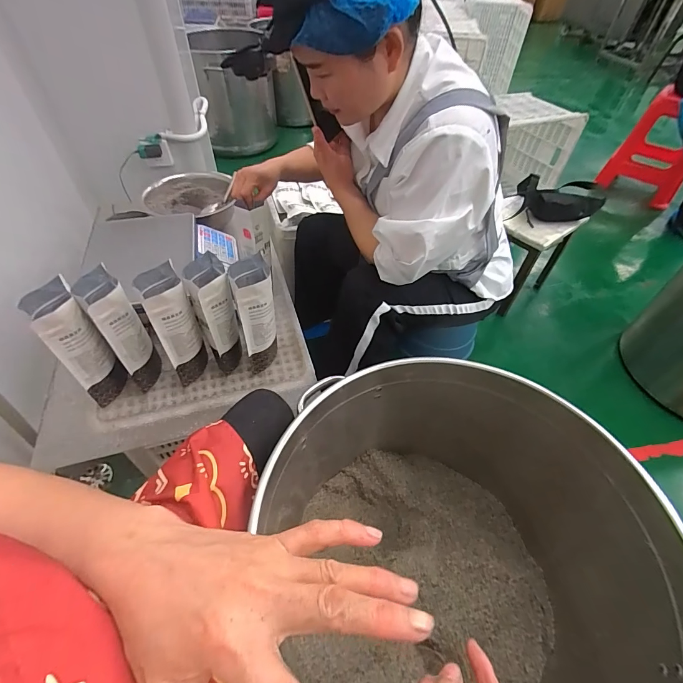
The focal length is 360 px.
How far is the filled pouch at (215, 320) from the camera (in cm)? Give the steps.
Endpoints: (196, 257), (237, 367)
True size ≈ 21.6 cm
Size in the image = √((237 - 196)² + (367 - 257)²) = 117 px
Distance = focal length · true size / size in the image = 360 · 21.6 / 117 = 66.5 cm
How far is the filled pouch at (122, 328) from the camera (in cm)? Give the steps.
Endpoints: (85, 273), (158, 379)
True size ≈ 22.5 cm
Size in the image = √((158 - 85)² + (379 - 273)²) = 129 px
Distance = focal length · true size / size in the image = 360 · 22.5 / 129 = 62.8 cm
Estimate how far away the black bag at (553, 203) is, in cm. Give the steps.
Endpoints: (511, 195), (601, 207)
True size ≈ 28.4 cm
Size in the image = √((601 - 511)² + (207 - 195)²) = 91 px
Distance = focal length · true size / size in the image = 360 · 28.4 / 91 = 112.4 cm
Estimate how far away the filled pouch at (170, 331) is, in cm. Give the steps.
Endpoints: (149, 269), (199, 377)
True size ≈ 21.5 cm
Size in the image = √((199 - 149)² + (377 - 269)²) = 119 px
Distance = focal length · true size / size in the image = 360 · 21.5 / 119 = 65.0 cm
